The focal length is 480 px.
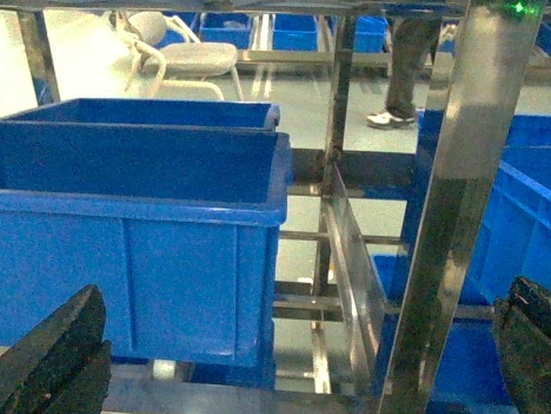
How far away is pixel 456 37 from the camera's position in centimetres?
25.0

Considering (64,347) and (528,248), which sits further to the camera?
(528,248)

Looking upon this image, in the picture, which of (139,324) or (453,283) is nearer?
(453,283)

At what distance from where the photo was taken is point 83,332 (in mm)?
90

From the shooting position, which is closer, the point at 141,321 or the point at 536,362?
the point at 536,362

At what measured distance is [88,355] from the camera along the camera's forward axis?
9.3 centimetres

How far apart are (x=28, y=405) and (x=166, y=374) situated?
416 millimetres

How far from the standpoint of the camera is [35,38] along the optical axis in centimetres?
97.0

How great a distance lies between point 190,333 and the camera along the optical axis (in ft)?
1.500

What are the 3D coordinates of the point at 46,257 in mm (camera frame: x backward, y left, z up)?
(-432, 210, -47)

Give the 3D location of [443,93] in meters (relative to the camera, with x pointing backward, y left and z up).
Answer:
(-0.268, -0.094, 0.064)

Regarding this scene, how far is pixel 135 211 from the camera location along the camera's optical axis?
0.397m

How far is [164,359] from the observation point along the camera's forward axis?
474mm

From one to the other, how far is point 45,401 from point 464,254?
0.287m

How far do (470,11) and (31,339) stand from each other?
0.797ft

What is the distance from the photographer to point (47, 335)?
82mm

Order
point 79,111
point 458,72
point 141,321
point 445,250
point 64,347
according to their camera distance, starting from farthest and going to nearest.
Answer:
point 79,111 → point 141,321 → point 445,250 → point 458,72 → point 64,347

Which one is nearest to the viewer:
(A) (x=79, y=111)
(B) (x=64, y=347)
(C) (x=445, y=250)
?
(B) (x=64, y=347)

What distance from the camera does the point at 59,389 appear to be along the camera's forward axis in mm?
84

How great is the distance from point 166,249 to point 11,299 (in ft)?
0.559

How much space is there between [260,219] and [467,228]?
16.2 cm

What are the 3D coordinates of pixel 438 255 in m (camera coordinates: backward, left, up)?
(-0.317, -0.107, -0.032)

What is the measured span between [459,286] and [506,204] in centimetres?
24.9
